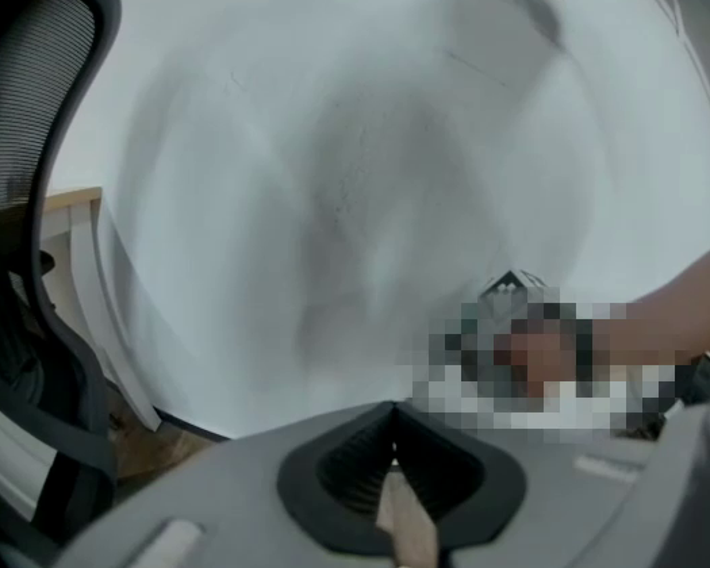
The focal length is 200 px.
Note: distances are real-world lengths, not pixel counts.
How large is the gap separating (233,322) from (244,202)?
18.9 cm

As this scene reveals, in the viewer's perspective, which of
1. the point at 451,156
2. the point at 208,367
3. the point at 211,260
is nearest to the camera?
the point at 451,156

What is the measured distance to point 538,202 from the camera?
0.23 metres

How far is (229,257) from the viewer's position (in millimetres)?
280

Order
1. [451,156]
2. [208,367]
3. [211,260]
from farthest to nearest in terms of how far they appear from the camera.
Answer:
1. [208,367]
2. [211,260]
3. [451,156]

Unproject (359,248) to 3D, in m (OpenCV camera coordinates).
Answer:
(0.005, -0.048, 0.274)

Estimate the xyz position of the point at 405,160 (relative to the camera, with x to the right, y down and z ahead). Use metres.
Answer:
(0.059, -0.158, 0.235)

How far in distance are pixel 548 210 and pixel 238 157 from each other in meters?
0.46

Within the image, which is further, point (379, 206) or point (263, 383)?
point (263, 383)

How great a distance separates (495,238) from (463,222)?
0.06m

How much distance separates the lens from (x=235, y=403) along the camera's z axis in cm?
38.3

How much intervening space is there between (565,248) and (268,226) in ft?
1.59

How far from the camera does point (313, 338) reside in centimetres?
32.1

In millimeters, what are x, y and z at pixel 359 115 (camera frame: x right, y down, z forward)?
(-1, -209, 219)

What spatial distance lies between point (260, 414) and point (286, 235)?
1.288 ft

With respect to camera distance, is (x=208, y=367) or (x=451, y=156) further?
(x=208, y=367)

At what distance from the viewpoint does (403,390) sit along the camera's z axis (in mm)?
354

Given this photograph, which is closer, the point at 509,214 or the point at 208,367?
the point at 509,214

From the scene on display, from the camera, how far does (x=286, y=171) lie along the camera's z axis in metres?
0.24

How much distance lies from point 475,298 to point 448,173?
19.1cm

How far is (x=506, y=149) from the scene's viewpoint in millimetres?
215

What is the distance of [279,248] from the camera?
276 mm

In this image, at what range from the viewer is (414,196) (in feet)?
0.82
